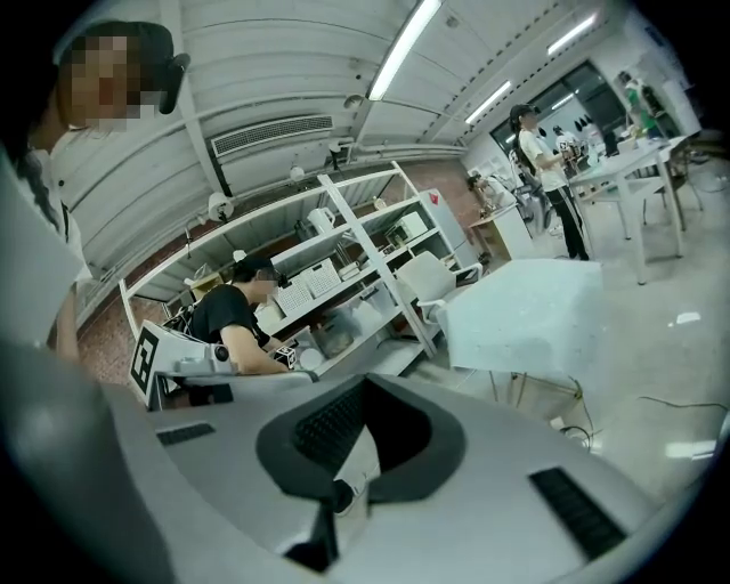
Who's closer to the camera, pixel (455, 203) or pixel (337, 253)?
Answer:
pixel (337, 253)
depth of pixel (441, 240) relative to pixel (319, 299), how much more
Answer:
about 70 cm
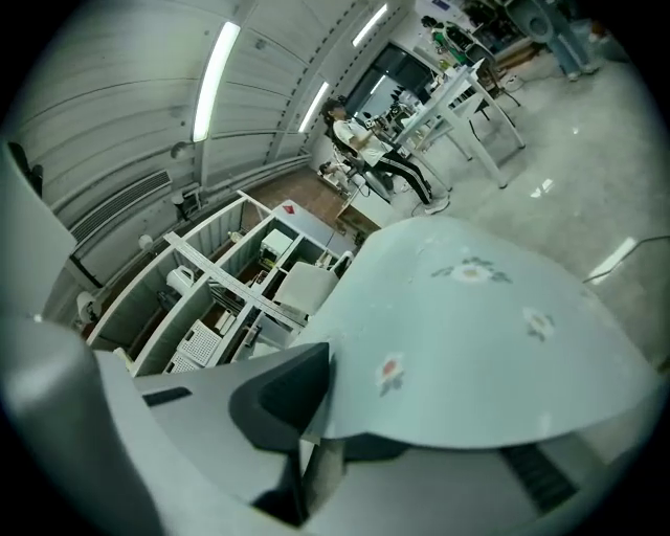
Who's closer to the camera, pixel (219, 233) or pixel (305, 154)?
Answer:
pixel (219, 233)
depth of pixel (309, 137) relative to pixel (267, 182), how much more
Answer:
about 84 cm
